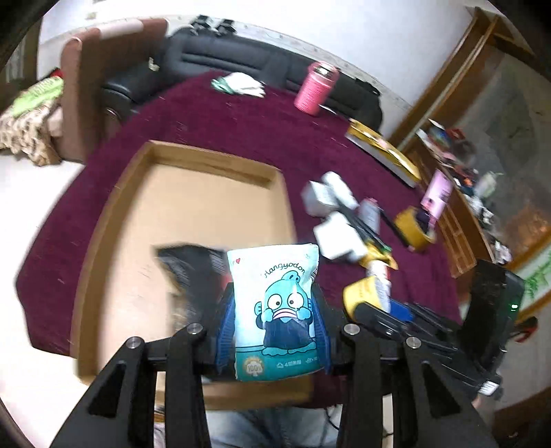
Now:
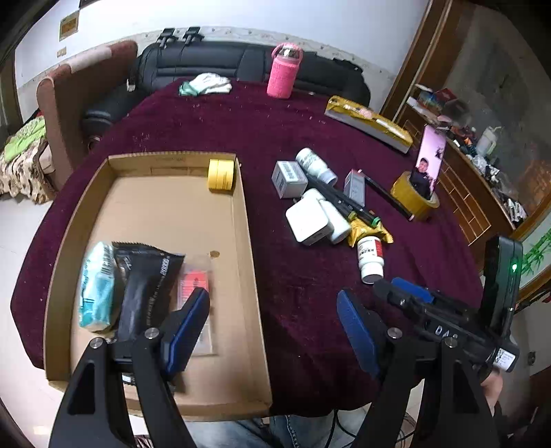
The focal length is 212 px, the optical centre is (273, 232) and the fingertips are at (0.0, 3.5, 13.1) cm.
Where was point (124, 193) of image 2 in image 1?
[161, 181]
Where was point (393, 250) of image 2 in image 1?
[394, 275]
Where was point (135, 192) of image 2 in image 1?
[173, 182]
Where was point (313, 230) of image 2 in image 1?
[339, 250]
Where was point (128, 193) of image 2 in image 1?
[166, 182]
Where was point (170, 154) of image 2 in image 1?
[215, 154]
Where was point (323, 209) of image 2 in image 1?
[349, 233]
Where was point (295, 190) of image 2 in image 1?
[325, 211]
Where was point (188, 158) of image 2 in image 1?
[233, 161]
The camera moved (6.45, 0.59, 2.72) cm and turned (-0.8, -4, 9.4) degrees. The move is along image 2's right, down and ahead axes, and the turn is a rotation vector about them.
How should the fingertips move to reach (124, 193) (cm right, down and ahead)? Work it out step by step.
Match in image 1: (161, 181)
Lens distortion: too large to triangulate
Estimated depth: about 24.0 cm
Right of the camera: about -21.0 cm
Down from the camera: about -5.5 cm
Offset = (right, down, depth) - fingertips = (-21.0, -5.5, 24.0) - (0.0, 3.5, 13.1) = (-21.0, -9.0, 10.9) cm
Would the fingertips close on that exact spot? no
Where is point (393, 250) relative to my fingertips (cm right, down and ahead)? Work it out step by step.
Match in image 1: (394, 275)
Lens distortion: too large to triangulate
Estimated depth: about 29.9 cm
Right of the camera: about 19.1 cm
Down from the camera: about 2.8 cm
Offset = (right, down, depth) - fingertips = (19.1, 2.8, 29.9) - (0.0, 3.5, 13.1) = (19.1, -0.7, 16.8) cm
Would the fingertips close on that exact spot? no
